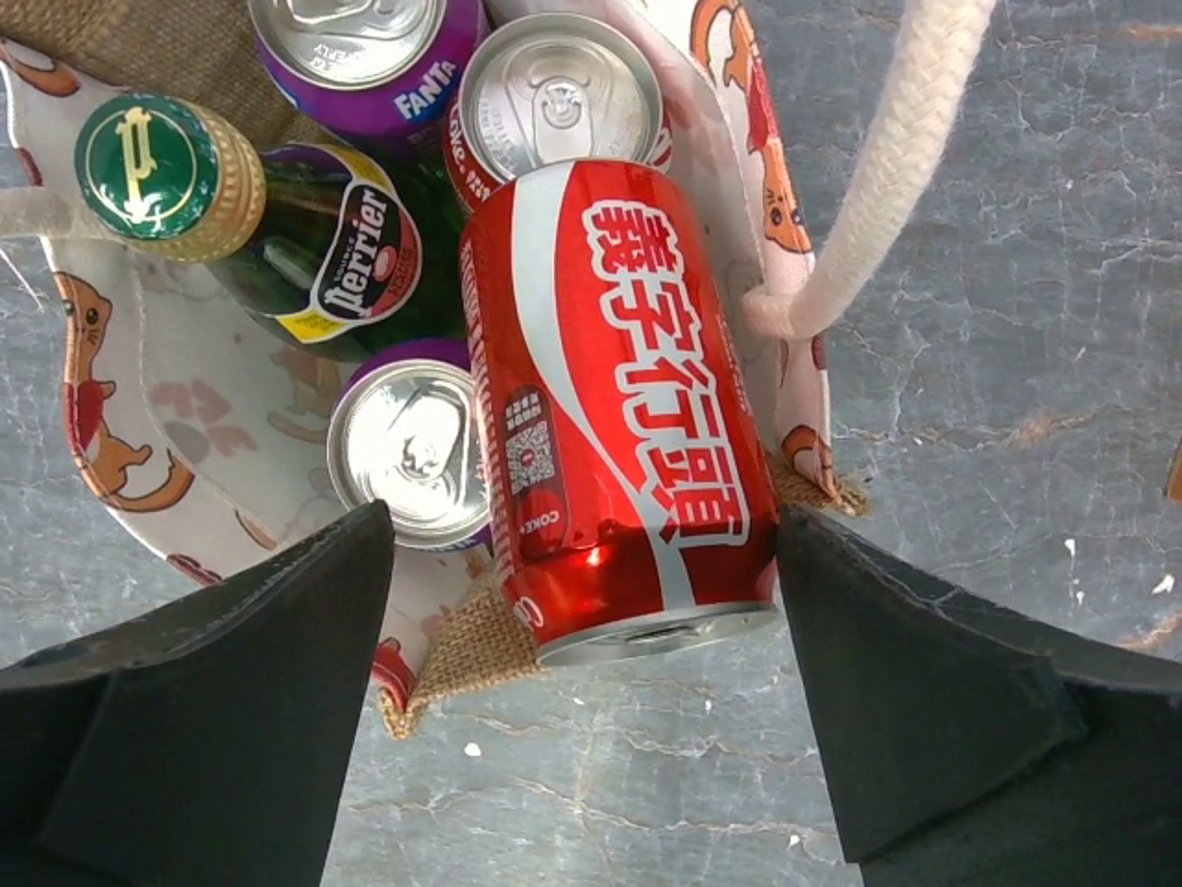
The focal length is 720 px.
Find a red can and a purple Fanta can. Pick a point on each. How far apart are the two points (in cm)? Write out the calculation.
Red can: at (634, 498), depth ≈ 13.7 cm
Purple Fanta can: at (372, 69), depth ≈ 19.2 cm
Offset in the image plane ≈ 12.9 cm
Depth offset = 19.2 - 13.7 = 5.5 cm
Distance = sqrt(offset in the image plane^2 + depth offset^2) = sqrt(12.9^2 + 5.5^2) = 14.0 cm
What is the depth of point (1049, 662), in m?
0.07
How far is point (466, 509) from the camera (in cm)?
20.2
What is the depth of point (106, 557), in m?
0.33
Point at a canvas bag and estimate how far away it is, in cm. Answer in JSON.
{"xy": [462, 645], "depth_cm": 18.7}
